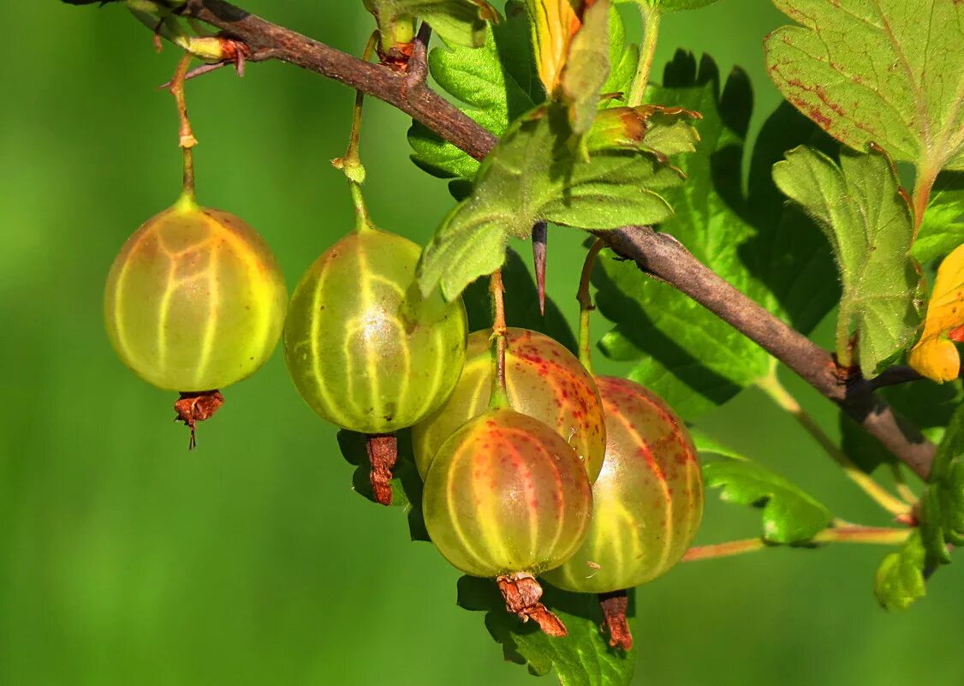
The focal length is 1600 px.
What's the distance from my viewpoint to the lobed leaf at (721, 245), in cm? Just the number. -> 16.2
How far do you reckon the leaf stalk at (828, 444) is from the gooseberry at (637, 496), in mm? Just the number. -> 46
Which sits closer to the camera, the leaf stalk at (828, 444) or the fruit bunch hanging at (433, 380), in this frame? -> fruit bunch hanging
